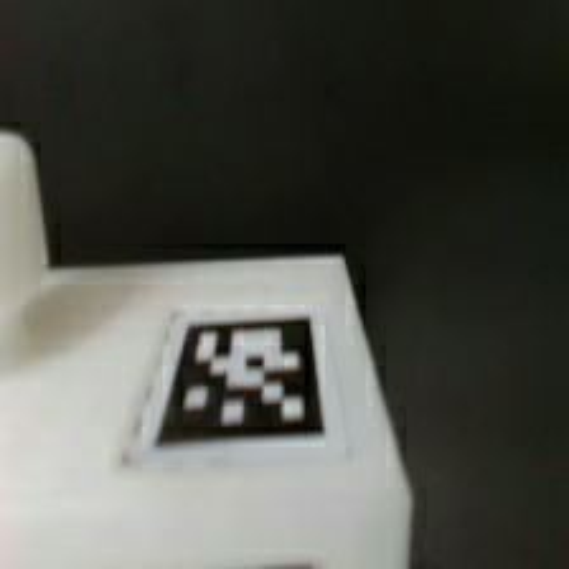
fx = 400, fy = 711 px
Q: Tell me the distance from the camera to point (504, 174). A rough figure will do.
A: 0.09 meters.
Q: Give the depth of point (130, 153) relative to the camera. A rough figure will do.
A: 0.09 meters.
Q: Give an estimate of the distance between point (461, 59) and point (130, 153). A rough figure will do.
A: 0.07 meters.
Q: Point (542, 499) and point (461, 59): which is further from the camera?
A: Point (542, 499).
